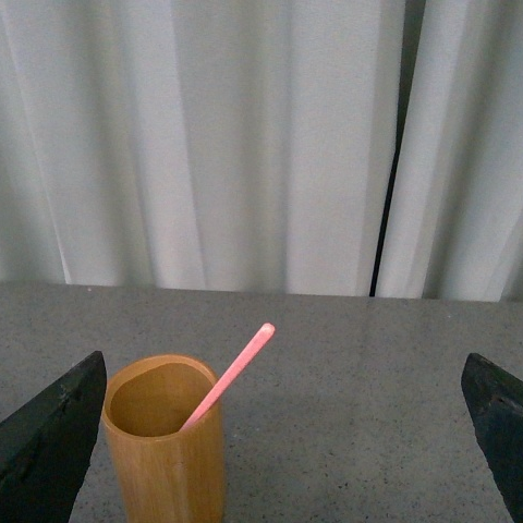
sideways alignment to the cup: left: 0.053 metres
the cup above/below tool axis (wrist cam): down: 0.181 metres
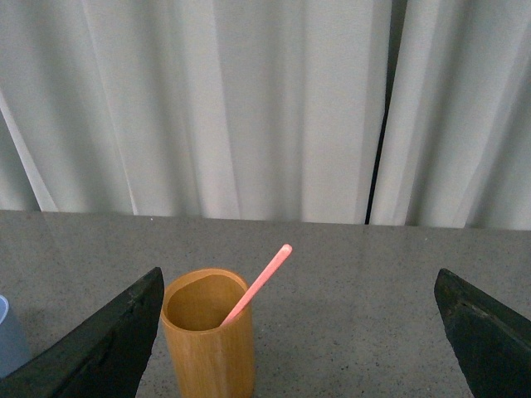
sideways alignment to the blue cup: left: 0.265 metres
the blue cup above/below tool axis (wrist cam): down: 0.232 metres
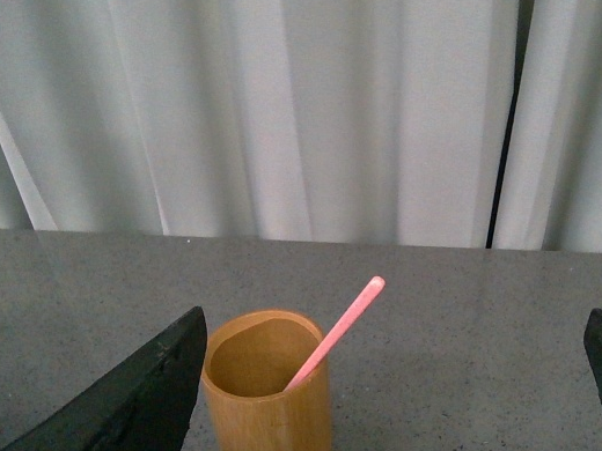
sideways alignment to the cup: left: 0.054 metres
the cup above/below tool axis (wrist cam): down: 0.178 metres
